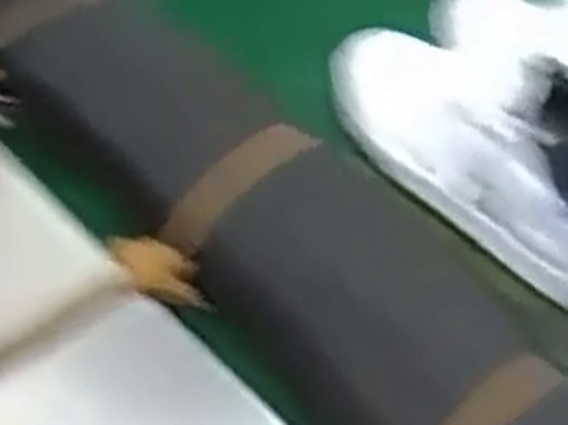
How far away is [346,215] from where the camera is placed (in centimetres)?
101.4

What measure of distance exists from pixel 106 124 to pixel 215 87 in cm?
8.9

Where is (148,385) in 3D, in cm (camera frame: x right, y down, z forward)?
(-8.3, 10.6, 80.6)

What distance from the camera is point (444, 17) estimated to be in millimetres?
1058

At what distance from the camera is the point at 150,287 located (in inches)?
34.48

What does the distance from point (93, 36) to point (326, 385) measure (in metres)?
0.330

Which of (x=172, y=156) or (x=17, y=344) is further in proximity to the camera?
(x=172, y=156)

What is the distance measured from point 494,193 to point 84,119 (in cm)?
31.8

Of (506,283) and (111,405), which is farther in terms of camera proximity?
(506,283)

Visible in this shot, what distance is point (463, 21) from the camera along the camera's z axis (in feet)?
3.420

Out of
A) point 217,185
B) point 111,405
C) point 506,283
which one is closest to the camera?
point 111,405

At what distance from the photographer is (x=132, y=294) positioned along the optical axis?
84.8 cm

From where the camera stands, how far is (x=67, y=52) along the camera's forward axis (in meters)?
0.991

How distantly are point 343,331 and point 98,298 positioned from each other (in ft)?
0.743

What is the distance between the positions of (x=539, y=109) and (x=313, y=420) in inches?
10.16

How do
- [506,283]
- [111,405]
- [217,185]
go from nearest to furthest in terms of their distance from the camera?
[111,405]
[217,185]
[506,283]

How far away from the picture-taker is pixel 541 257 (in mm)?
911

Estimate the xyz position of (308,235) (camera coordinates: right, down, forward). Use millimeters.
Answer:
(18, 18, 1017)

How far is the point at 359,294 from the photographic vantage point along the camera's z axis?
1.006 m

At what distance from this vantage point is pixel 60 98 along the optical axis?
3.256ft

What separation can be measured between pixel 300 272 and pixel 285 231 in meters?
0.034

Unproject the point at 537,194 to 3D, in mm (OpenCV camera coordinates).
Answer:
(172, -12, 896)

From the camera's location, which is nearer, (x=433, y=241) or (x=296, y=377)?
(x=296, y=377)
